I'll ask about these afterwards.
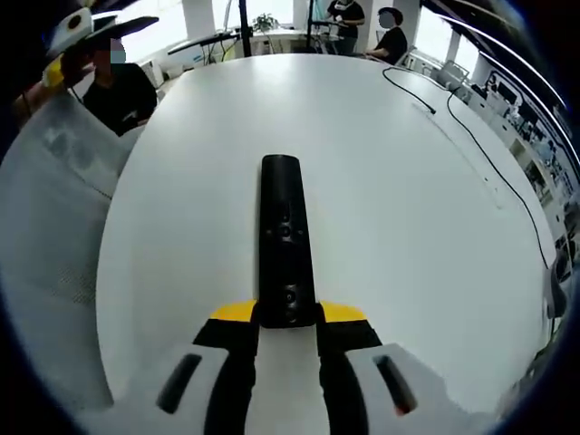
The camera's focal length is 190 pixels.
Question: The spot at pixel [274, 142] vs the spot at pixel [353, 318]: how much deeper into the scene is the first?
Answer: About 5.2 inches further away.

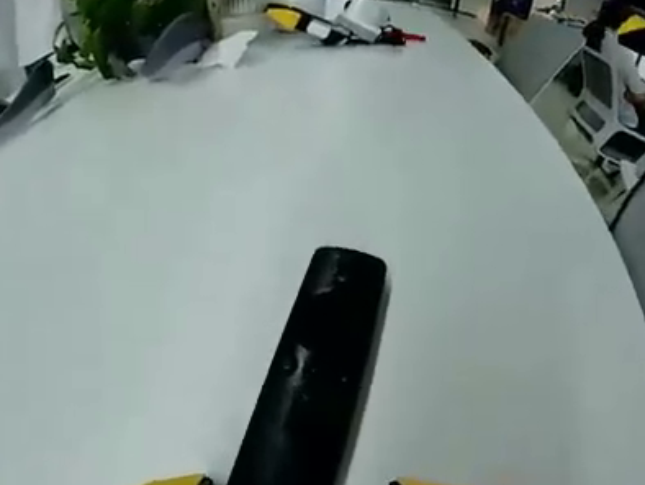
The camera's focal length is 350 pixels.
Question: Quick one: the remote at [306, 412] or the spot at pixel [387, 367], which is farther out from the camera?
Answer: the spot at pixel [387, 367]

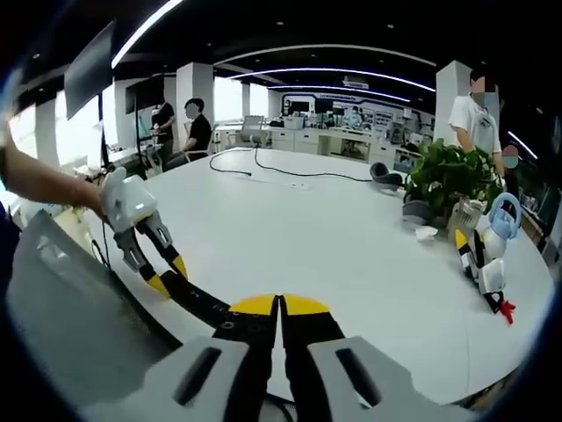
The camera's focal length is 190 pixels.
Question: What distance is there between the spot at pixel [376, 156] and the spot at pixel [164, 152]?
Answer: approx 117.2 inches

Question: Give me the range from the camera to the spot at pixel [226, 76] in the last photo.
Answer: About 177.1 inches from the camera.

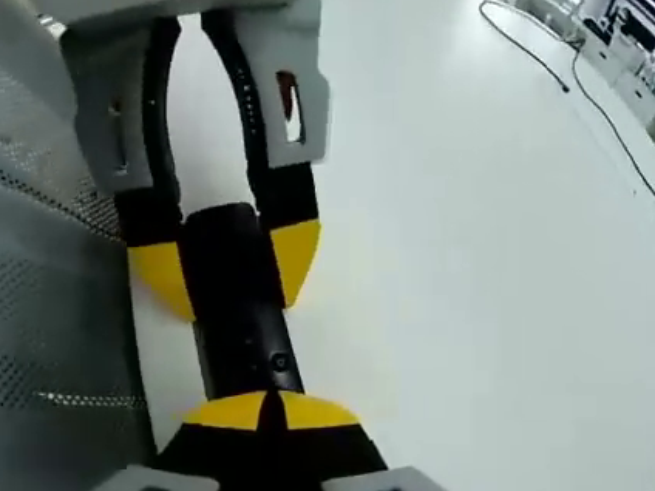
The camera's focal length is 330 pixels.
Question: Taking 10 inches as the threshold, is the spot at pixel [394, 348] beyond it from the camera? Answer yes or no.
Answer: no

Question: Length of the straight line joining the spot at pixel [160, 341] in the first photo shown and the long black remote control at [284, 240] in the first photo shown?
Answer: Estimated: 5.3 inches.

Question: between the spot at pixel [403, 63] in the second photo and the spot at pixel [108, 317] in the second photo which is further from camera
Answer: The spot at pixel [403, 63] in the second photo is more distant.

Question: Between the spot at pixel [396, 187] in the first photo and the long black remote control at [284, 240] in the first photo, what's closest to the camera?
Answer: Should be the long black remote control at [284, 240] in the first photo.

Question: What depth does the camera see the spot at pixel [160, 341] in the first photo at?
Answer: Roughly 4.1 inches from the viewpoint.

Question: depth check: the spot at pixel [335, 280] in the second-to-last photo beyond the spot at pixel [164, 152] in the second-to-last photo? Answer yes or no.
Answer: no

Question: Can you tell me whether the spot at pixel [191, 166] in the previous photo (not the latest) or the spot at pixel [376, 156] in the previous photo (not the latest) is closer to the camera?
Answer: The spot at pixel [191, 166] in the previous photo (not the latest).

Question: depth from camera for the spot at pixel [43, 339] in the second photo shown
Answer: Roughly 5.6 inches from the viewpoint.

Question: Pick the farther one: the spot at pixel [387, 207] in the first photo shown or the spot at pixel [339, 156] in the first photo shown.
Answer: It's the spot at pixel [339, 156] in the first photo shown.

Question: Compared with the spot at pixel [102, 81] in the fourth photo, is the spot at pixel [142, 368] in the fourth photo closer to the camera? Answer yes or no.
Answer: no

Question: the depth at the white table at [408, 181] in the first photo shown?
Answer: Its depth is about 7.3 inches.

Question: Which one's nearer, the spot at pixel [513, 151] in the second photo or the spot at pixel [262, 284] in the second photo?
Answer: the spot at pixel [262, 284] in the second photo

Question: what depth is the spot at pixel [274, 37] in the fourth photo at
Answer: 3.6 inches from the camera.

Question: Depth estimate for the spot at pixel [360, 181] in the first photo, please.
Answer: Roughly 7.2 inches.

